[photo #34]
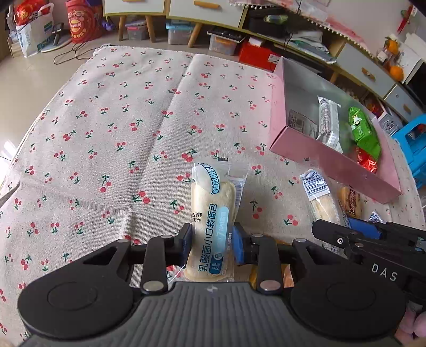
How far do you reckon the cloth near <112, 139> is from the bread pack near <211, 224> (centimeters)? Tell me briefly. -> About 15 centimeters, straight-line.
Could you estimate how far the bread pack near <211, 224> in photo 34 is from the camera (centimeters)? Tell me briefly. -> 14 centimeters, roughly.
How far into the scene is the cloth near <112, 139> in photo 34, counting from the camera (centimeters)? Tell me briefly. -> Around 20 centimeters.
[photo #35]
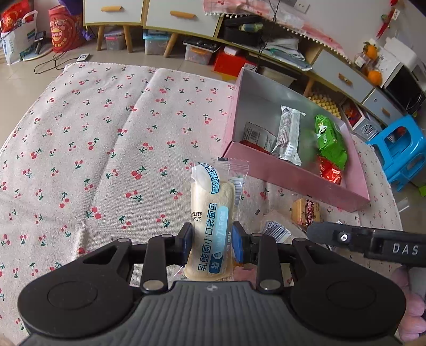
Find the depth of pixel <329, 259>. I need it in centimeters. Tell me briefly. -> Roughly 7 centimeters from the viewpoint.
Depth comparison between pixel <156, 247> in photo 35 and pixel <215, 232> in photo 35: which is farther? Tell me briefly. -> Pixel <215, 232> in photo 35.
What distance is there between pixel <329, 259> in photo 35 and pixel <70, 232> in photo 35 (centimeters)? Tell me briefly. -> Roughly 21 centimeters in a straight line.
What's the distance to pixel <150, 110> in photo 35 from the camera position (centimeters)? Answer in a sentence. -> I'd estimate 26 centimeters.
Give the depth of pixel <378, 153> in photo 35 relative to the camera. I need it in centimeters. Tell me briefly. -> Depth: 108 centimeters.
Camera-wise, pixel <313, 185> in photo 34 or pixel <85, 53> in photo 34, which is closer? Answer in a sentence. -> Pixel <313, 185> in photo 34 is nearer the lens.
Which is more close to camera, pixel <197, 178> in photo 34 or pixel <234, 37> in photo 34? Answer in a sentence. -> Pixel <197, 178> in photo 34 sits closer.
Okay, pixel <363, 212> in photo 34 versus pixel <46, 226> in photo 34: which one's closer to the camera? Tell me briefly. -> Pixel <46, 226> in photo 34, I think.
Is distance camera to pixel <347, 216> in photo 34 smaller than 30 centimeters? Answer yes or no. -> yes
